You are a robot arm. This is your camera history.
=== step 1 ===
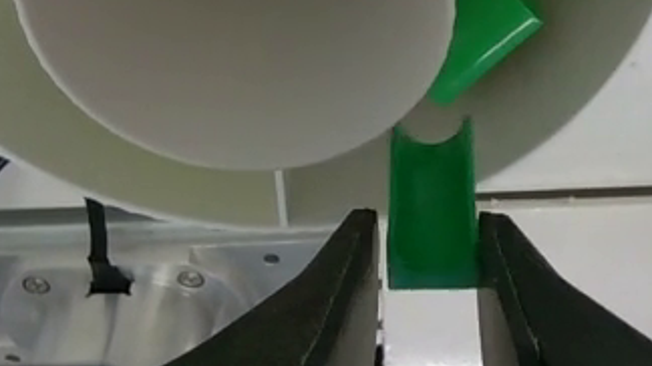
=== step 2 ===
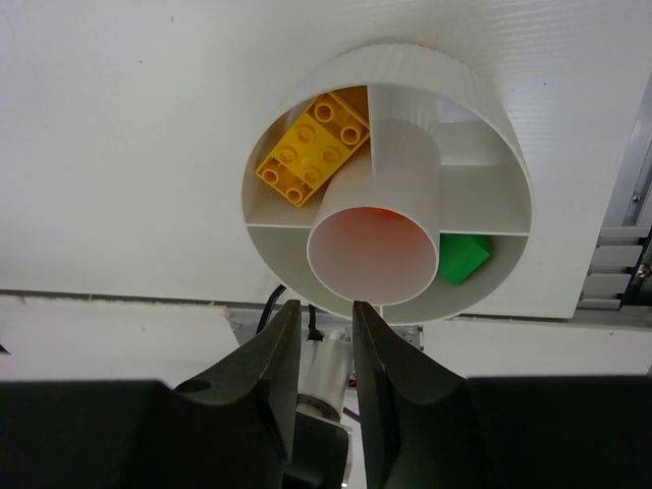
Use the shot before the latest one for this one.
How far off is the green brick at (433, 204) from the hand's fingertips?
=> ~0.6 inches
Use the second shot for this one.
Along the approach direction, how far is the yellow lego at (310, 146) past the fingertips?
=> ~3.6 inches
